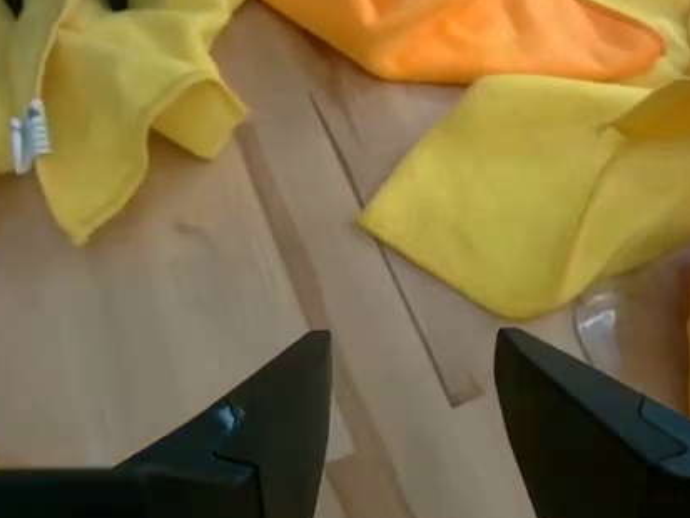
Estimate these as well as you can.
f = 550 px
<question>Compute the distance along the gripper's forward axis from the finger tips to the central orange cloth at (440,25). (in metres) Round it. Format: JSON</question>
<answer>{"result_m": 0.23}</answer>
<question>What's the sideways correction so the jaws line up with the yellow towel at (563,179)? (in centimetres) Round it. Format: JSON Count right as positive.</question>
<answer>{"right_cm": 9}</answer>
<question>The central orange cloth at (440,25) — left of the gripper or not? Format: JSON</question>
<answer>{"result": false}</answer>
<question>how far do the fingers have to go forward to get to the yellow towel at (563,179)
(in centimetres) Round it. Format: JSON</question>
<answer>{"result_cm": 19}</answer>
